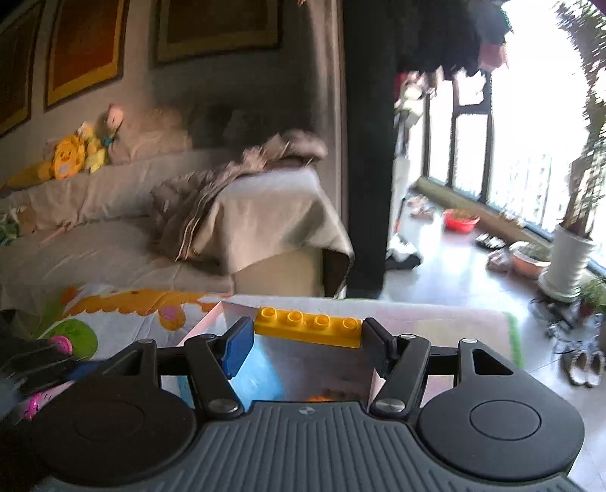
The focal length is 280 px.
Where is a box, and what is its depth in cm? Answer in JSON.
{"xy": [212, 322], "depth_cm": 31.5}
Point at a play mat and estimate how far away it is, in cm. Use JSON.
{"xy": [114, 303], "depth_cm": 41.4}
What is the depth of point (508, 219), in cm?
191.9
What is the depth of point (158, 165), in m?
1.112
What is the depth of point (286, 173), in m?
0.747
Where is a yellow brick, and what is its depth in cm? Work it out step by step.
Location: (309, 327)
Edge pixels: (306, 342), (310, 313)
Size in pixels = √((310 − 306)² + (342 − 313)²) = 29 px
True size ≈ 1.4 cm
Distance = focal length × true size / size in pixels = 280 × 1.4 / 29 = 13.5 cm
